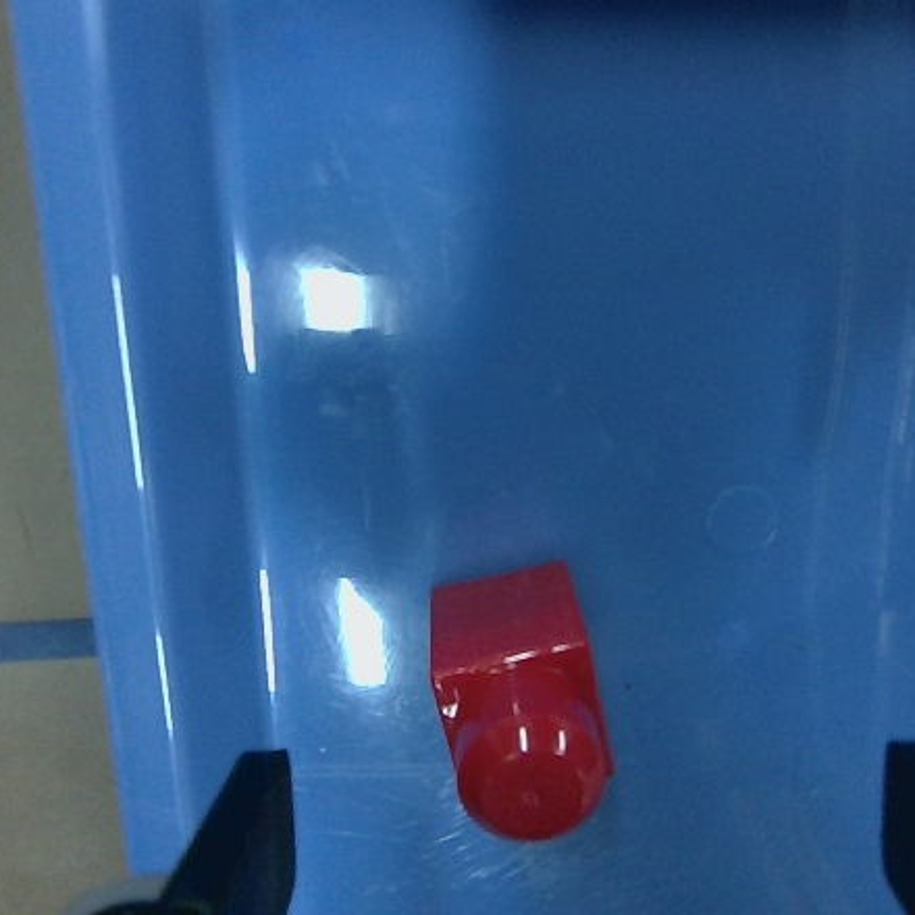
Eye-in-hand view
Relative to the gripper, the knob-topped red block is on the left.
The knob-topped red block appears at a camera distance of 18.2 cm.
